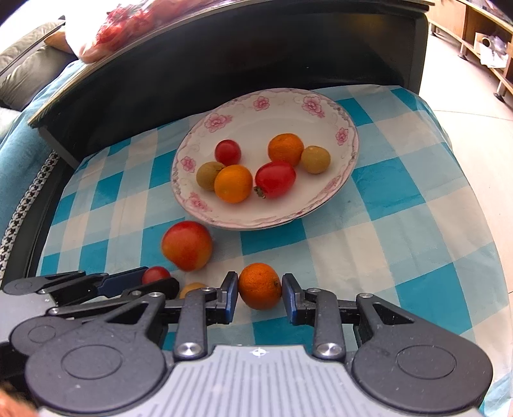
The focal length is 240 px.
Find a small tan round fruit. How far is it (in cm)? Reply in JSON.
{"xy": [316, 159], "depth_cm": 19.2}
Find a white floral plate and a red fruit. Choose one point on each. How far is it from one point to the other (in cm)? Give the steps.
White floral plate: at (252, 119), depth ≈ 26.0 cm
Red fruit: at (275, 177), depth ≈ 18.9 cm
Offset across the image ≈ 8.6 cm
Depth offset = 26.0 - 18.9 = 7.1 cm
Distance = √(offset across the image² + depth offset²) = √(8.6² + 7.1²) = 11.2 cm
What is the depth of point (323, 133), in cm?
22.1
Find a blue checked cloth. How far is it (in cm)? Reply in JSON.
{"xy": [405, 233], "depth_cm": 16.5}
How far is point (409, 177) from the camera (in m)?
0.184
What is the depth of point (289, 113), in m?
0.247
